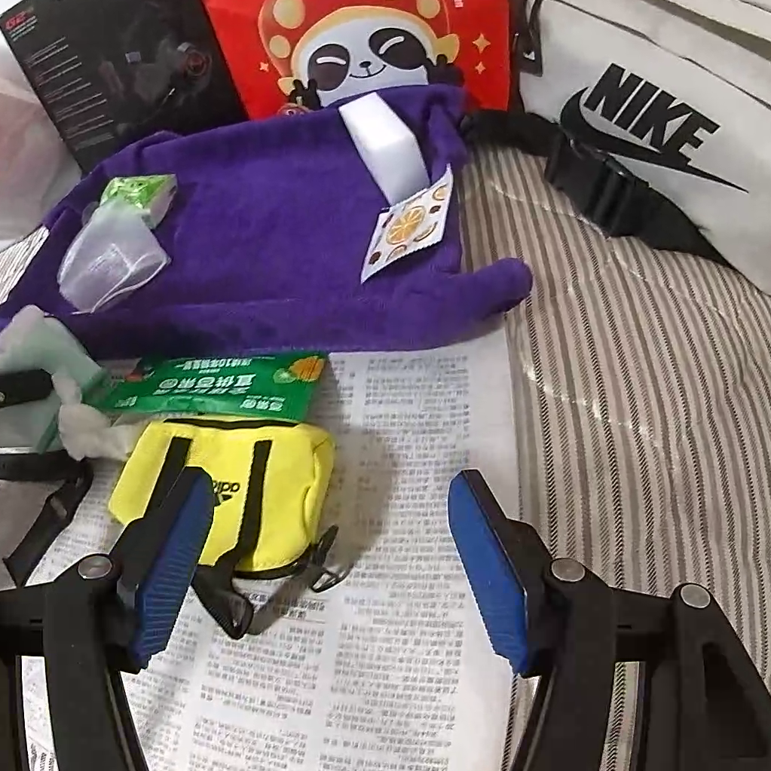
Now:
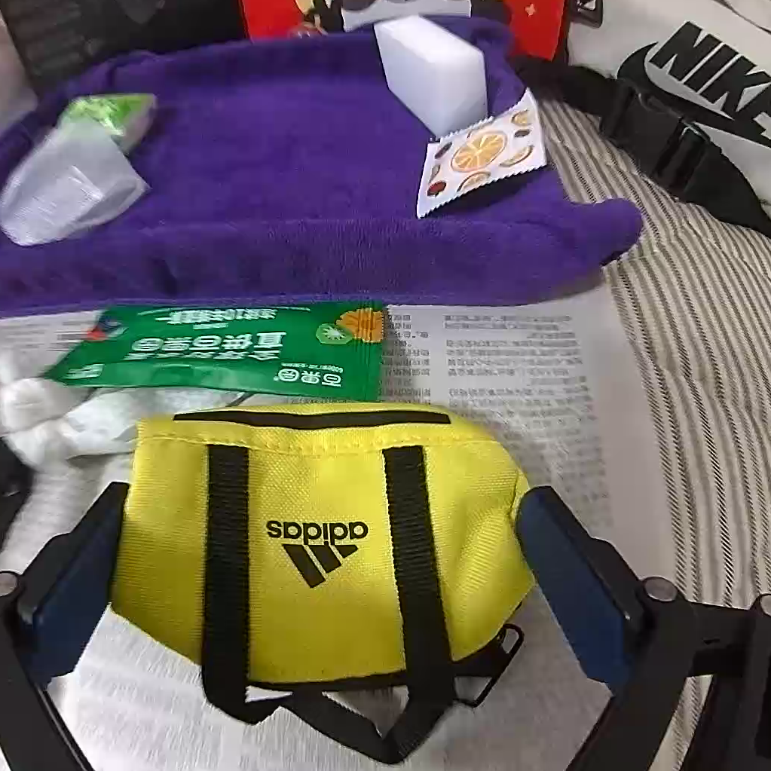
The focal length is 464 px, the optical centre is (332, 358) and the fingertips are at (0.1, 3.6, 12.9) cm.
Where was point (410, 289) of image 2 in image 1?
[341, 342]
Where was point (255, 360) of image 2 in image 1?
[232, 394]
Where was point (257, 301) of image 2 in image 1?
[242, 353]
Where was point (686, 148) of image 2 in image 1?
[612, 188]
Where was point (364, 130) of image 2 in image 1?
[334, 202]
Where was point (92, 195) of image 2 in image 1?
[128, 268]
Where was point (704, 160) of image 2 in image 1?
[628, 199]
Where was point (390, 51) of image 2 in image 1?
[353, 130]
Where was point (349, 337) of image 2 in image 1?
[294, 377]
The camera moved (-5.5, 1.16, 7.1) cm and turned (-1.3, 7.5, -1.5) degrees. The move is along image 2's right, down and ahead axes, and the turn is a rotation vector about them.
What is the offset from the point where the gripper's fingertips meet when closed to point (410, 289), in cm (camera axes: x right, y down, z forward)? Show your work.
Match in image 1: (341, 342)
Lens distortion: small
Corrected for the turn = (341, 342) rotated by (1.3, -7.5, 1.5) degrees = (281, 331)
Shift in x = 281 - 410 = -129 px
Pixels from centre = 281 - 332 = -51 px
Depth = (focal length * move right - pixels from centre * move ahead) / shift = (464 * (-5.5) - (-51) * 7.1) / (-129) = (-2552 - (-362.1)) / (-129) = -2189.9 / (-129) = 17.0 cm
Right of the camera = (x - centre x) * depth / focal length = (410 - 332) * 17.0 / 464 = 2.9 cm
Down from the camera = (y - centre y) * depth / focal length = (289 - 358) * 17.0 / 464 = -2.5 cm
Offset = (right, down, depth) - fingertips = (2.9, -2.5, 17.0) - (0.1, 3.6, 12.9) = (2.8, -6.1, 4.1) cm
Is that point where the fingertips would close? no
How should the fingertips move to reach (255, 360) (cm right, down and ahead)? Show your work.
Match in image 1: (232, 394)
Lens distortion: small
Corrected for the turn = (232, 394) rotated by (1.3, -7.5, 1.5) degrees = (166, 381)
Shift in x = 166 - 255 = -89 px
Pixels from centre = 166 - 332 = -166 px
Depth = (focal length * move right - pixels from centre * move ahead) / shift = (464 * (-5.5) - (-166) * 7.1) / (-89) = (-2552 - (-1178.6)) / (-89) = -1373.4 / (-89) = 15.4 cm
Right of the camera = (x - centre x) * depth / focal length = (255 - 332) * 15.4 / 464 = -2.6 cm
Down from the camera = (y - centre y) * depth / focal length = (360 - 358) * 15.4 / 464 = 0.1 cm
Offset = (right, down, depth) - fingertips = (-2.6, 0.1, 15.4) - (0.1, 3.6, 12.9) = (-2.7, -3.5, 2.5) cm
Is that point where the fingertips would close? no
